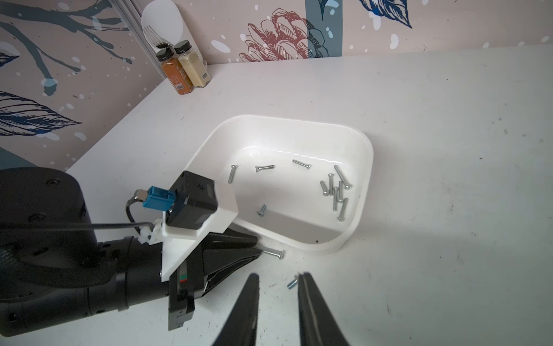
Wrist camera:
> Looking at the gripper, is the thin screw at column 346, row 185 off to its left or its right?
Right
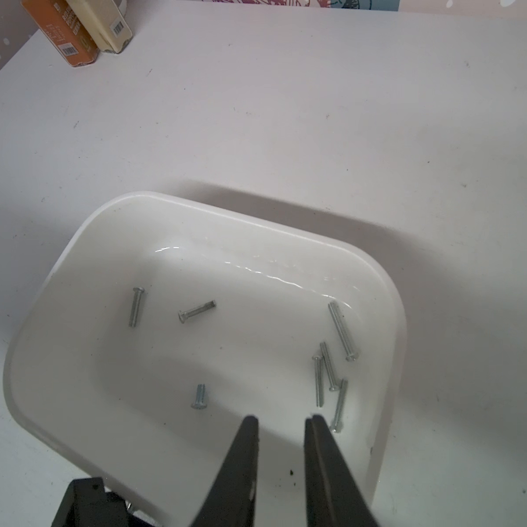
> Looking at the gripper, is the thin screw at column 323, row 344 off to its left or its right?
Right
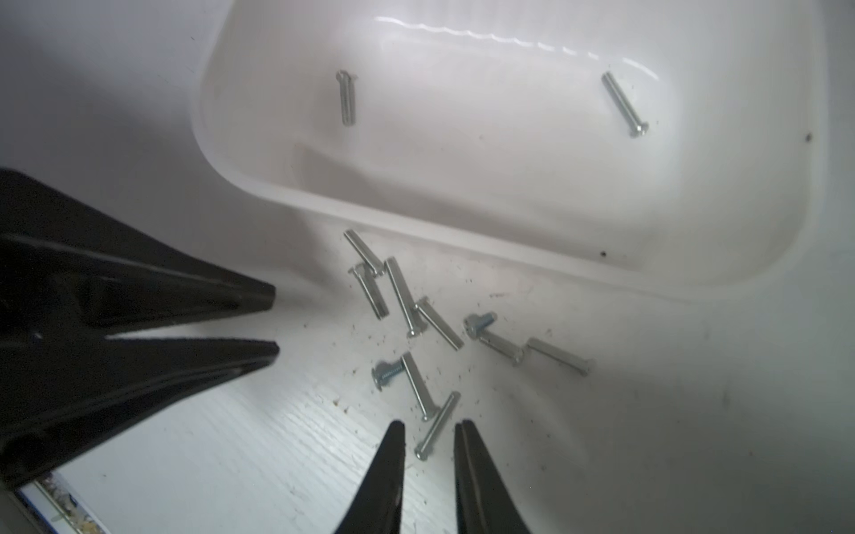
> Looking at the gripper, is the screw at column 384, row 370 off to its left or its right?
Left
